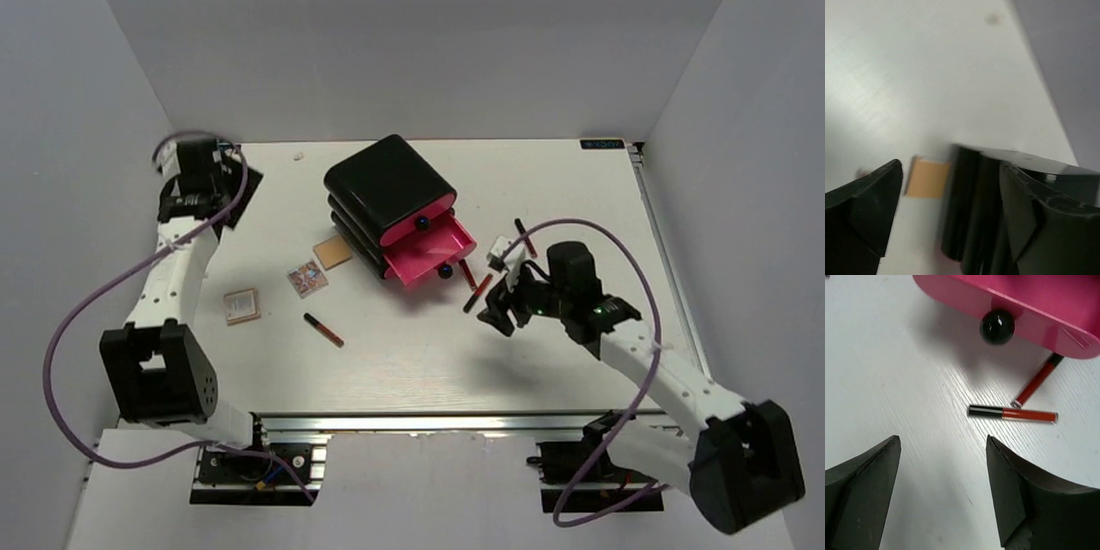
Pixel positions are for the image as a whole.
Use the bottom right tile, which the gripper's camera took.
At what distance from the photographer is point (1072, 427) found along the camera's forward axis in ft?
0.90

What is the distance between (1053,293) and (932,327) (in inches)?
5.57

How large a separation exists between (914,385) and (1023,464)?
7.95 inches

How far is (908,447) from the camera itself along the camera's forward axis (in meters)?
0.26

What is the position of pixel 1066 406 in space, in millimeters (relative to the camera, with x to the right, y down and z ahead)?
(127, -7, 277)

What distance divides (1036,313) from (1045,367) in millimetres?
107

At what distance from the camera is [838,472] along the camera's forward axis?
8.3 cm

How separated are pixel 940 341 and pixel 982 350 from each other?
54 millimetres

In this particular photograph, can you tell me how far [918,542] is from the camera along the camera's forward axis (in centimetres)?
24.3

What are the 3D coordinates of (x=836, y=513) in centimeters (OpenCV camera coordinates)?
(-3.9, 3.1, 6.6)

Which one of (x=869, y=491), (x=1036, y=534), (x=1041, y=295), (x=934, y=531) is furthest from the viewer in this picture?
(x=934, y=531)

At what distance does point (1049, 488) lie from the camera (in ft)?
0.22

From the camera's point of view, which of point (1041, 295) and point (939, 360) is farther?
point (939, 360)

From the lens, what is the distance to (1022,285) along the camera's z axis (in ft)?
0.73

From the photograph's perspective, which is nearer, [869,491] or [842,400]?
[869,491]

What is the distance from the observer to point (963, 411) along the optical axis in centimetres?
27.0

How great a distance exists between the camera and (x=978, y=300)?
0.637 ft
